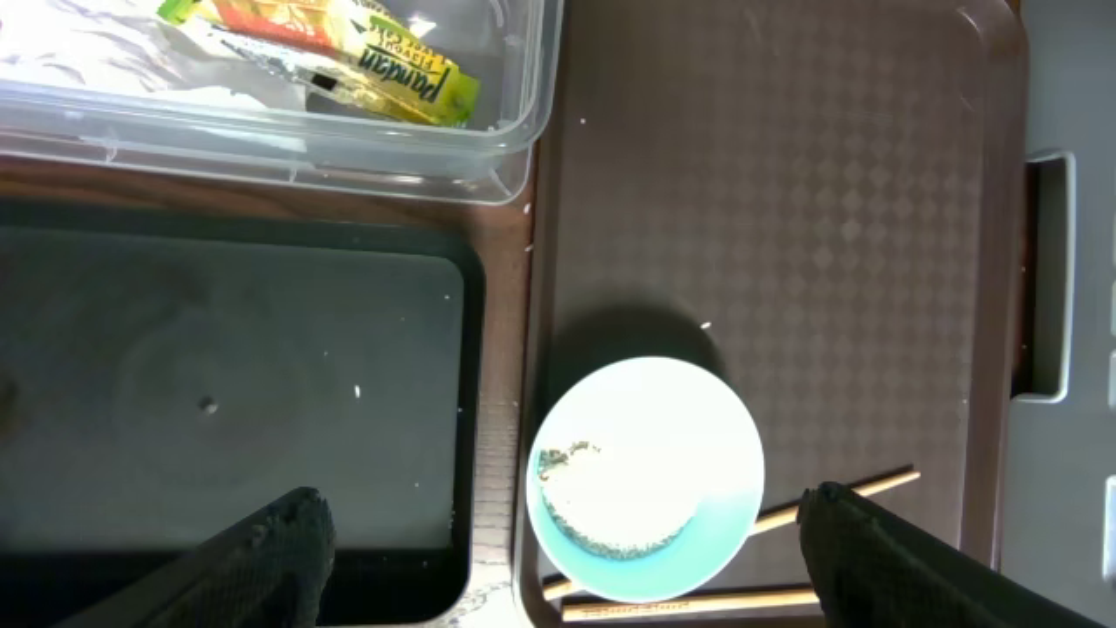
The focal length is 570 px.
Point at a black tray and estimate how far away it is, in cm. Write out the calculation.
Position in the image: (401, 567)
Edges: (14, 412), (475, 412)
Span in the image = 475 − 14 = 461 px
Physical span ≈ 22.0 cm
Distance from the camera = focal length × physical span / span in the image = 570 × 22.0 / 461 = 27.2 cm
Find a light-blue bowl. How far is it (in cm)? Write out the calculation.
Position in the image: (646, 395)
Edges: (527, 480), (762, 480)
Span in the image = 762 − 527 = 235 px
Physical span ≈ 11.9 cm
Distance from the camera = focal length × physical span / span in the image = 570 × 11.9 / 235 = 28.9 cm
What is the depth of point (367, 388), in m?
0.297
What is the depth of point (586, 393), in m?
0.302
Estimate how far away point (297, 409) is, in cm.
29.1
